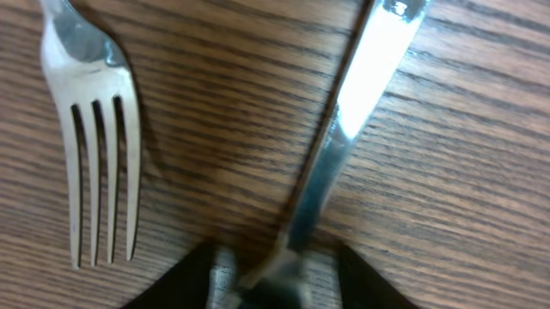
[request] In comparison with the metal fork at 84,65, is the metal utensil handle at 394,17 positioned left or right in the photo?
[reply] right
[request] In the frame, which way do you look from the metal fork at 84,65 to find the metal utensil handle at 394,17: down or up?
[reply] up
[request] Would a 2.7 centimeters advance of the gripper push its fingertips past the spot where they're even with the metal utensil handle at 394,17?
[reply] yes
